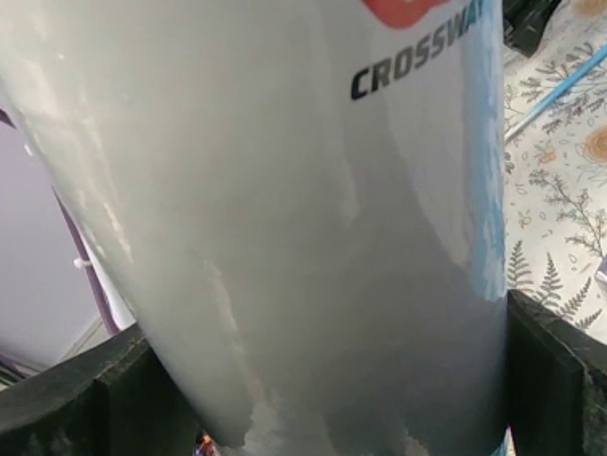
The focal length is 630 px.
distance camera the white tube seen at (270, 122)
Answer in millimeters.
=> About 61 mm.
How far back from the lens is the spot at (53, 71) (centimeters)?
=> About 6.0 cm.
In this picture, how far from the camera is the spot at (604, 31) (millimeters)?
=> About 568 mm.
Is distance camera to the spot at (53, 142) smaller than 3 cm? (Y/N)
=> N.
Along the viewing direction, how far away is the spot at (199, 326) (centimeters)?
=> About 8.2 cm.
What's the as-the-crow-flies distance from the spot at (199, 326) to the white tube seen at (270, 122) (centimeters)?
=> About 3.2 cm.
